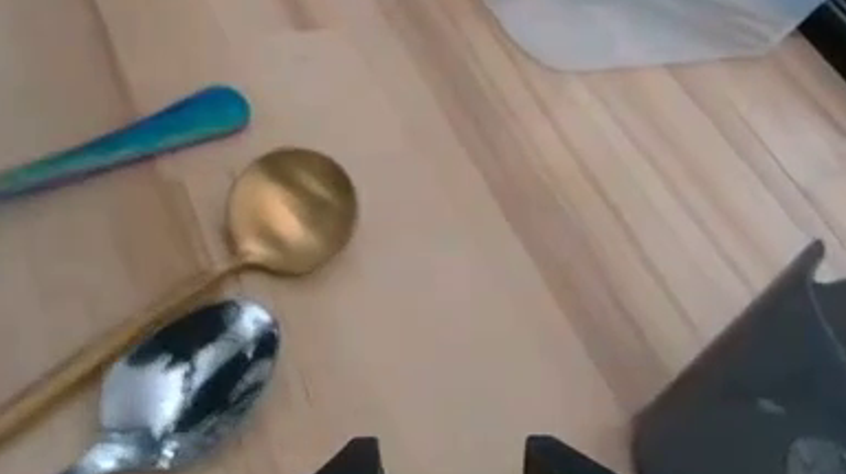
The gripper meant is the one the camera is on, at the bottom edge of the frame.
Which of the silver spoon at column 185, row 389 and the gold spoon at column 284, row 209 sits nearer to my fingertips? Should be the silver spoon.
